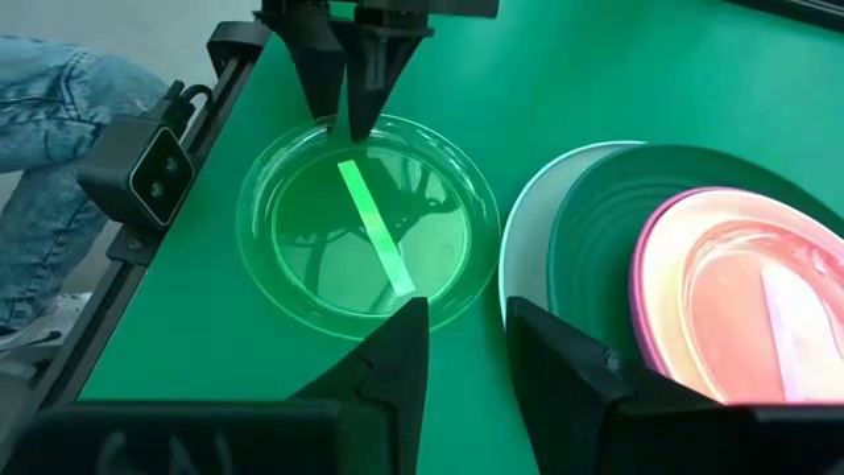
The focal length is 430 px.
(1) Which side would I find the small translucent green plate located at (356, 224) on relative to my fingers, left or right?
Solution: left
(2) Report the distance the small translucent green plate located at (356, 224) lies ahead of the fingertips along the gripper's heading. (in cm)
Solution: 16.2 cm
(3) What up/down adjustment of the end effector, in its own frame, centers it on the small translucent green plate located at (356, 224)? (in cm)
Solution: down 3.2 cm
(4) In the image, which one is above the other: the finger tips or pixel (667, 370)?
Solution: the finger tips
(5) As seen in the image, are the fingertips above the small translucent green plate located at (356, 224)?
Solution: no
